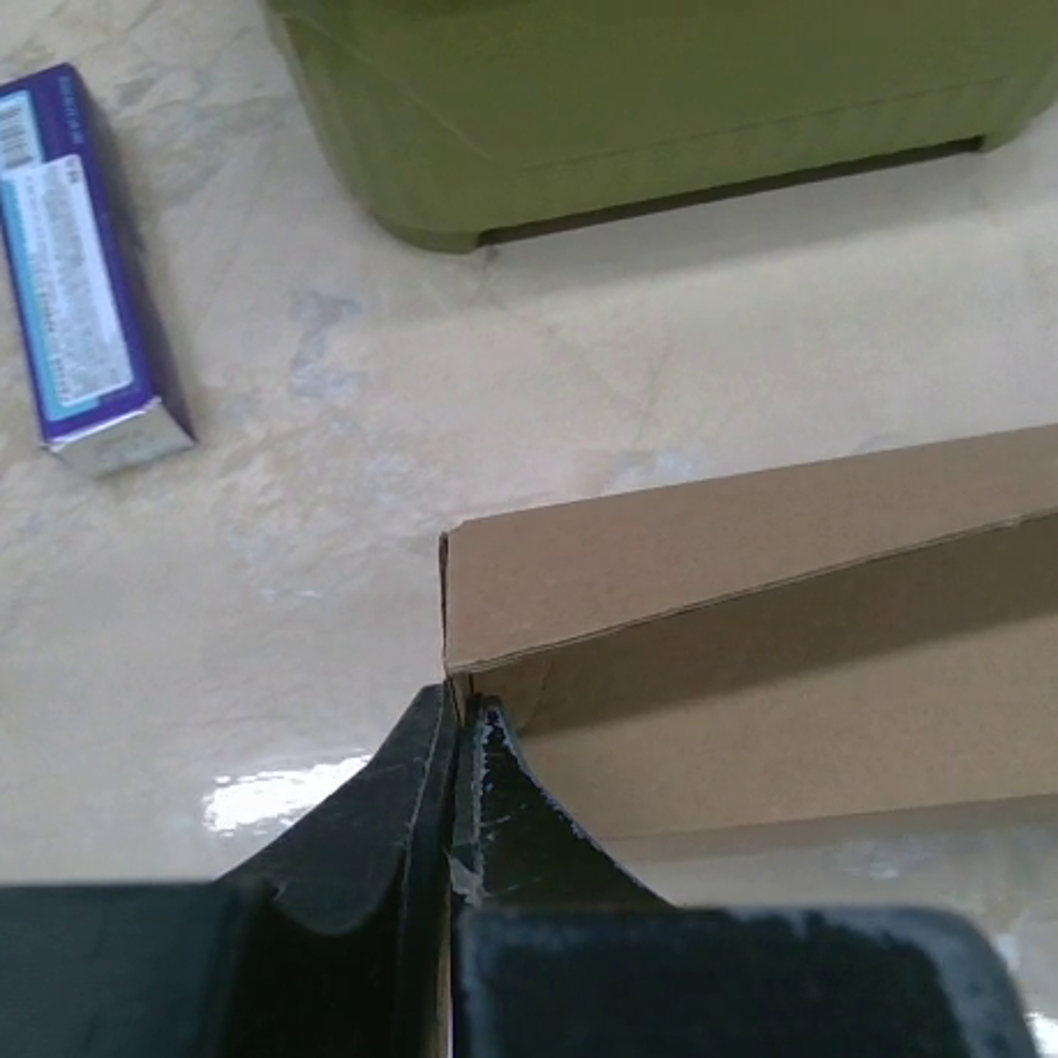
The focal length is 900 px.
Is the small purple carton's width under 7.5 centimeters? Yep.
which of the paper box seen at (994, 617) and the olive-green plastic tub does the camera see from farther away olive-green plastic tub
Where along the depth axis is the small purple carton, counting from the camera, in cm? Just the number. 35.0
